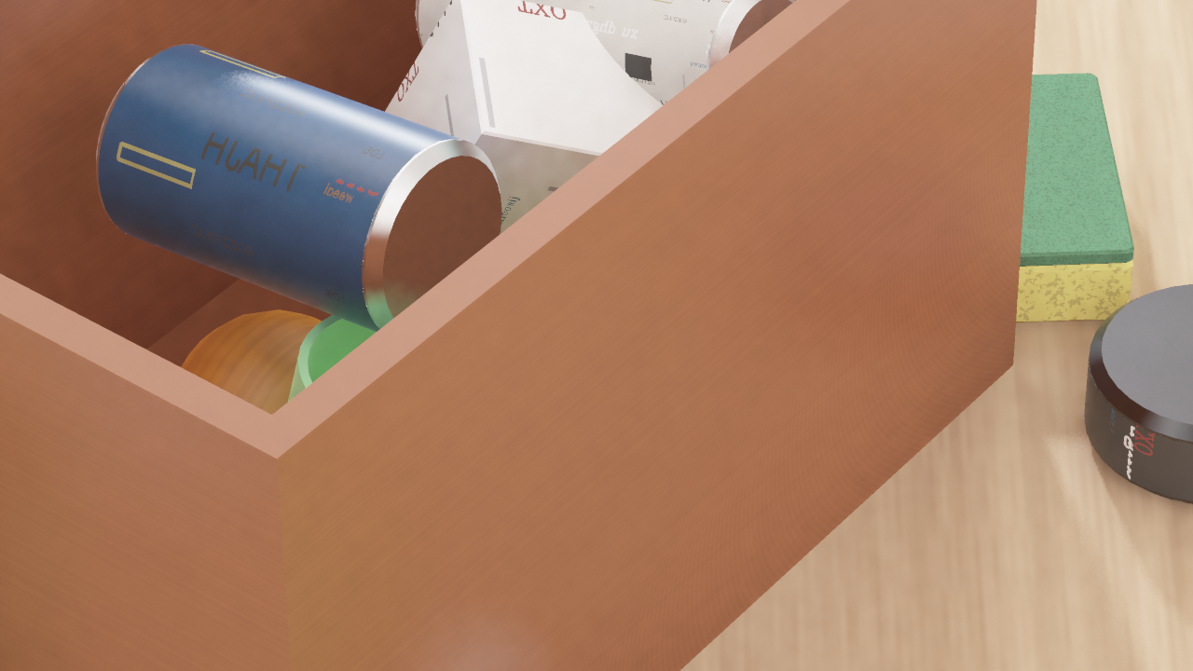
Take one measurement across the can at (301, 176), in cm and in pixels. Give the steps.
Physical size ≈ 6.5 cm
Edge pixels: (262, 286), (331, 93)
Size in pixels = √((331 - 262)² + (286 - 93)²) = 205 px
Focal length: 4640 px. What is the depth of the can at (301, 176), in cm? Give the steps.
Depth = focal length × physical size / size in pixels = 4640 × 6.5 / 205 = 147.1 cm
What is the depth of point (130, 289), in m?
1.62
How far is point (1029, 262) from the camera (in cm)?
163.3
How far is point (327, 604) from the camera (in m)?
1.32
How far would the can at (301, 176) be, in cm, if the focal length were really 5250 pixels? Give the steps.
Depth = focal length × physical size / size in pixels = 5250 × 6.5 / 205 = 166.5 cm
